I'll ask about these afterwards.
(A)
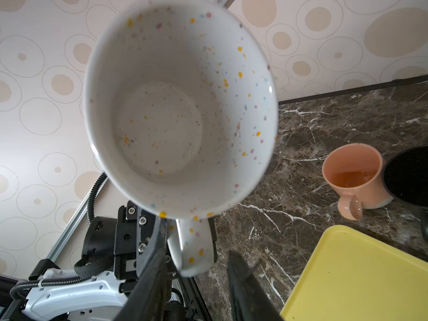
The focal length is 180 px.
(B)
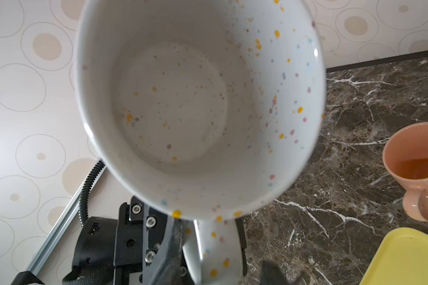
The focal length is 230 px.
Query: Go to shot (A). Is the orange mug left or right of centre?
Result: right
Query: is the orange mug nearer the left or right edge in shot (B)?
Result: right
